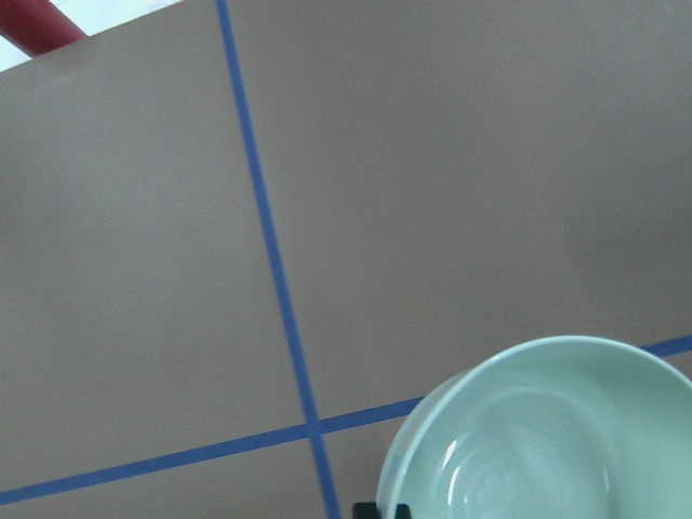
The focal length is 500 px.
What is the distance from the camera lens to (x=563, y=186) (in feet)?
1.177

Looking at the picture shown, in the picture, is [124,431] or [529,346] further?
[124,431]

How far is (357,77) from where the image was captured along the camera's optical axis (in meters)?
0.413

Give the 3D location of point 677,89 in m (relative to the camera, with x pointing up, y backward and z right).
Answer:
(0.123, -0.356, 0.235)

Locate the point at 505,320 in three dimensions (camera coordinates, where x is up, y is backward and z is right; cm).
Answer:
(-4.0, -34.9, 11.0)

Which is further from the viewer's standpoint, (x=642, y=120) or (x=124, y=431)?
(x=124, y=431)

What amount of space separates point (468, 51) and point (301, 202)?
178mm

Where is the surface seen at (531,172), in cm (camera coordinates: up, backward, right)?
(6.6, -36.6, 13.4)

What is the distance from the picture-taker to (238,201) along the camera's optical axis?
16.27 inches

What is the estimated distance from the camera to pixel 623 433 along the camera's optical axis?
212 millimetres

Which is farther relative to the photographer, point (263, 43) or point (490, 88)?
point (263, 43)

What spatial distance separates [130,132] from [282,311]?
0.222 m

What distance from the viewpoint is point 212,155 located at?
428 mm

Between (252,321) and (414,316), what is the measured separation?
0.125 m

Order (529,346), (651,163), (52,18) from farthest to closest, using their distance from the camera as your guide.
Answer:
(52,18), (651,163), (529,346)

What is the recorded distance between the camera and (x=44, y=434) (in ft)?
1.336

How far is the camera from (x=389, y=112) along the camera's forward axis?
40.0cm

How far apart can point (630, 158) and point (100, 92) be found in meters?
0.453

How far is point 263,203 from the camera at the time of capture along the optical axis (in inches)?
16.06

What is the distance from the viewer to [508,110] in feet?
1.245

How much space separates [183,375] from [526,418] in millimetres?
268

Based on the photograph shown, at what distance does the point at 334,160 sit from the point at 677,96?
0.824ft

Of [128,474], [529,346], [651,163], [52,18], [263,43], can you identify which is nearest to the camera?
[529,346]
